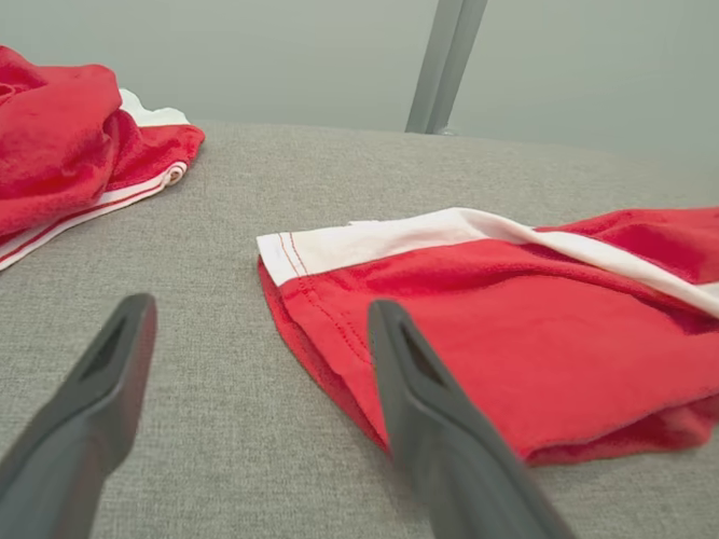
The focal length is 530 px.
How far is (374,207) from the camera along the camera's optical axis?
327 millimetres

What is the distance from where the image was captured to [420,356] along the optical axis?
9.0cm

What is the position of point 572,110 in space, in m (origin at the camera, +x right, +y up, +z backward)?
(0.287, 0.219, -0.811)

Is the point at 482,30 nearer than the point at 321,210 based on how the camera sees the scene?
No

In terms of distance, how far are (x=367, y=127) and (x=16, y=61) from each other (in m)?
0.492

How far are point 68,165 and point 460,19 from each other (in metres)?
0.583

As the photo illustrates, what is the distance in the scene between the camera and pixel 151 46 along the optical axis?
2.049 feet

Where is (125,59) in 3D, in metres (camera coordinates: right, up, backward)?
(-0.290, 0.267, -0.625)

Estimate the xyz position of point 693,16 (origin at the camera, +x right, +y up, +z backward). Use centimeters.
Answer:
(41.3, 31.8, -76.0)

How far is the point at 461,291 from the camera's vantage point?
0.246 m

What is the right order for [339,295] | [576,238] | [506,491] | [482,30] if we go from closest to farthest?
[506,491], [339,295], [576,238], [482,30]

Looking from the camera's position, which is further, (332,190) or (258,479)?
(332,190)

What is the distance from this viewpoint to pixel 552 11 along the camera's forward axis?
721mm

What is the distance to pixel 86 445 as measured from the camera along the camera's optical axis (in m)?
0.067

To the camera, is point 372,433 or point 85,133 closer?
point 372,433

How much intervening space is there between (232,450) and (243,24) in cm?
58.6

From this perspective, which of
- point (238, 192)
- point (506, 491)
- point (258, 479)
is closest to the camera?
point (506, 491)

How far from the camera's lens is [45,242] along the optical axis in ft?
0.796

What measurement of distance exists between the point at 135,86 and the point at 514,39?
19.22 inches

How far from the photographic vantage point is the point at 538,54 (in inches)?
29.59

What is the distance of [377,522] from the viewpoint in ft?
0.592

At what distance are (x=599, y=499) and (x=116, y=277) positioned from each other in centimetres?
21.6

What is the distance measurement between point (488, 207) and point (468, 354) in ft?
0.530
